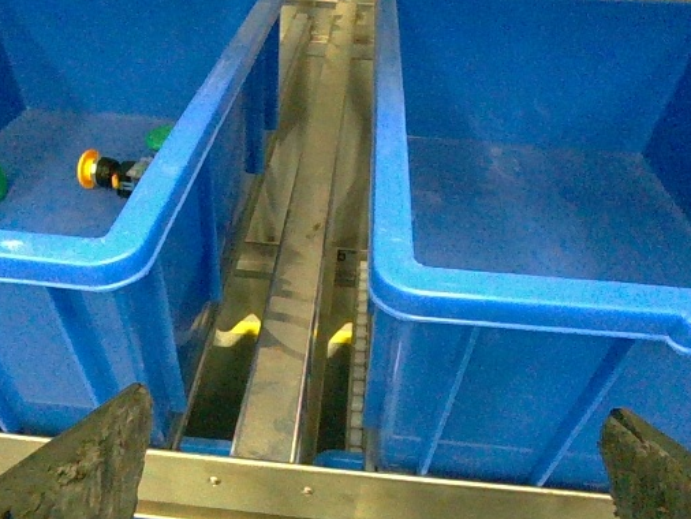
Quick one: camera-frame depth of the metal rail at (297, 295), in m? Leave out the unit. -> 0.399
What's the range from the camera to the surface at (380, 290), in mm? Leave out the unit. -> 209
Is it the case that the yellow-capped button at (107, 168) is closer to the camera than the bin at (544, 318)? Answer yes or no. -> No
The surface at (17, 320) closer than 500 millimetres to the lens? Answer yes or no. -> Yes
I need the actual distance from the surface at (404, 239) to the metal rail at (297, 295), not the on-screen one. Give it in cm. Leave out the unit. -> 18.1
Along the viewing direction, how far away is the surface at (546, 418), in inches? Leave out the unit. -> 10.7
